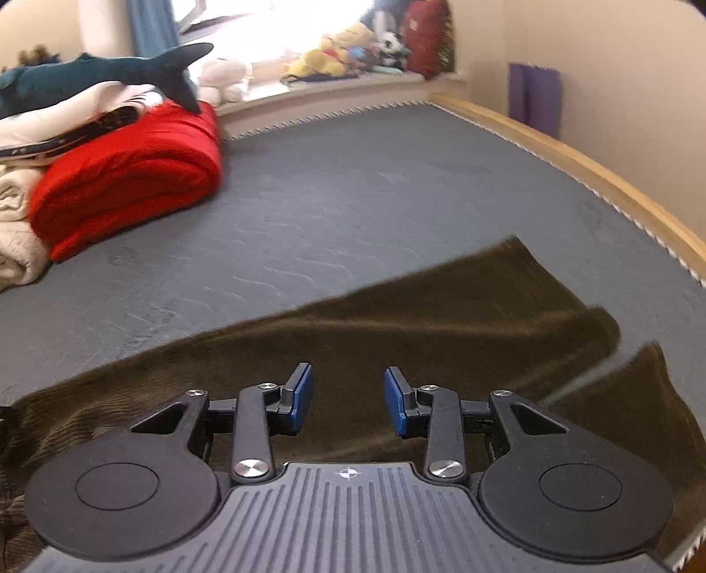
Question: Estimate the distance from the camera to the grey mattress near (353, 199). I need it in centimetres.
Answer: I'd estimate 62.7 cm.

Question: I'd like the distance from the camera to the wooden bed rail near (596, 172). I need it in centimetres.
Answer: Depth: 55.0 cm.

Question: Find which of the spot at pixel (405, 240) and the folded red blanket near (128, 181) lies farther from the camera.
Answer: That's the folded red blanket near (128, 181).

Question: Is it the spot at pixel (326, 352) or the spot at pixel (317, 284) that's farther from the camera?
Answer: The spot at pixel (317, 284) is the farther one.

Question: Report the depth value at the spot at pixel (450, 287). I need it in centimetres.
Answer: About 41.9 cm.

